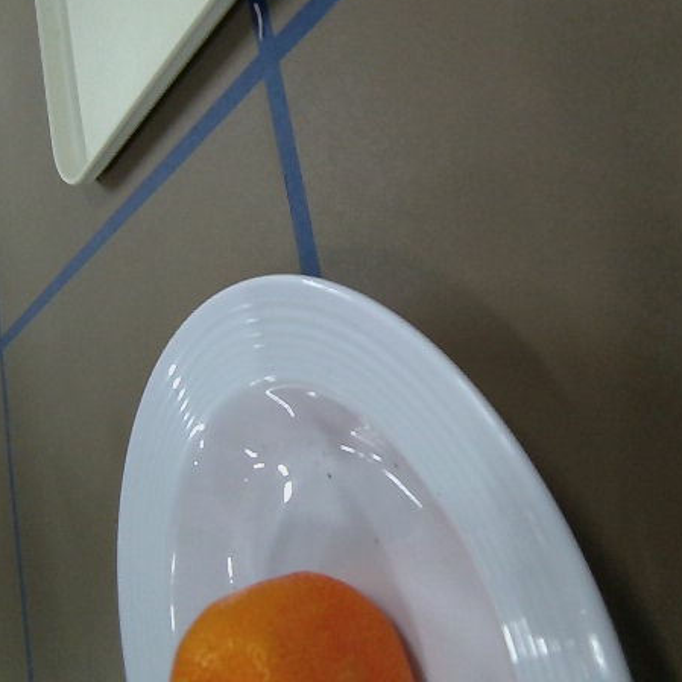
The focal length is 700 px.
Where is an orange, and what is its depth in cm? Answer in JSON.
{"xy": [293, 628], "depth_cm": 18.1}
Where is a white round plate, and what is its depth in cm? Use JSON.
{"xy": [257, 350], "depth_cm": 20.6}
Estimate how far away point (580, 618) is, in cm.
12.5
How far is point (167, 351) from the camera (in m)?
0.243
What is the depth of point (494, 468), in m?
0.137
